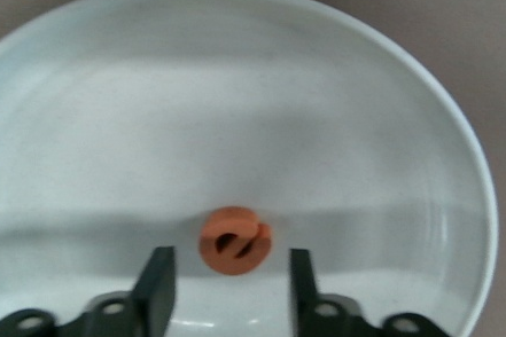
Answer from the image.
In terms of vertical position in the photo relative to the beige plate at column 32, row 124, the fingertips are further down.
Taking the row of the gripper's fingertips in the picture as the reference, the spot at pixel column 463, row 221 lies above it.
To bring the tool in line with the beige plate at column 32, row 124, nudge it left.
